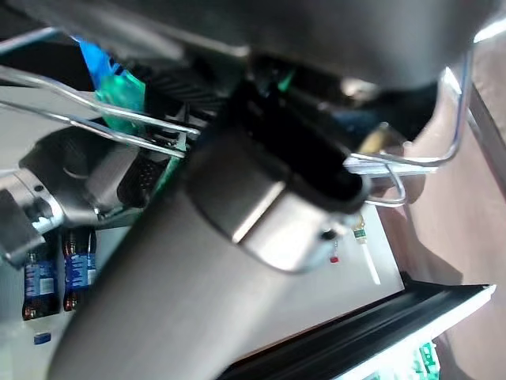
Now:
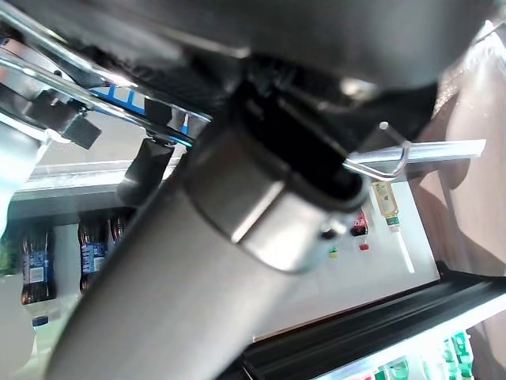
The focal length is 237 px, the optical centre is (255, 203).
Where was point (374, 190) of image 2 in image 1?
hidden
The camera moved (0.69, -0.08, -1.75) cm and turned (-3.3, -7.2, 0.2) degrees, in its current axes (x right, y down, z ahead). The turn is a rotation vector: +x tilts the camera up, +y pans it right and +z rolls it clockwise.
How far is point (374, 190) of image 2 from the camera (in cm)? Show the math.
Match in image 1: hidden, so can't triangulate
Depth ≈ 87.8 cm
